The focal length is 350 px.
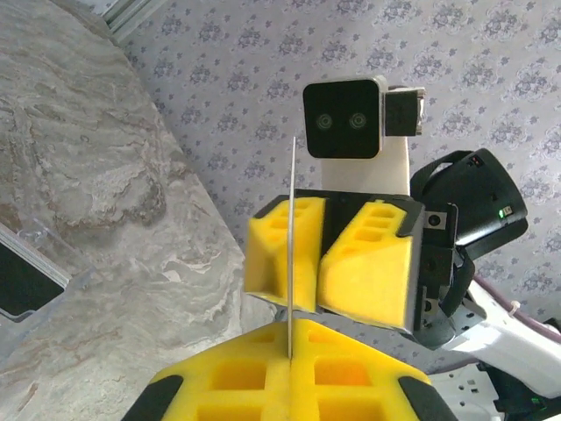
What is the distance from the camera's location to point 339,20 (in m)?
0.66

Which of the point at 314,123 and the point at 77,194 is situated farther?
the point at 77,194

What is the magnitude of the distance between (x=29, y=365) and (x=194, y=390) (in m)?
0.34

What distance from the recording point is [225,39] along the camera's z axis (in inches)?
28.38

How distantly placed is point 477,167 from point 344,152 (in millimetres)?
103

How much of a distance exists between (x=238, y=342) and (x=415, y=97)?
0.15m

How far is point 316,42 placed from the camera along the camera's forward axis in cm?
67.7

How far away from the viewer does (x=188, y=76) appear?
0.76m

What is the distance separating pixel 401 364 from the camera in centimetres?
6.6

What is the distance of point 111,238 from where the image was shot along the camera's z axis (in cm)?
45.1

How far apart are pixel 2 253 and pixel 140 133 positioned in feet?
1.37

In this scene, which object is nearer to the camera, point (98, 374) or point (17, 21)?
point (98, 374)

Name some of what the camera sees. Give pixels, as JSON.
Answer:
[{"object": "card", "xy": [291, 228]}]

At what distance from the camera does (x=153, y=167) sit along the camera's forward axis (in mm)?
605

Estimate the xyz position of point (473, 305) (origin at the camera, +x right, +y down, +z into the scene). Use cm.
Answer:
(16.3, 8.2, 29.5)

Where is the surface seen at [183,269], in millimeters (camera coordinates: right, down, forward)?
(-161, 93, 547)

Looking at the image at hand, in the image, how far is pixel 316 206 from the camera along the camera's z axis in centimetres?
17.1

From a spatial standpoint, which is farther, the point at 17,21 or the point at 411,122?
the point at 17,21
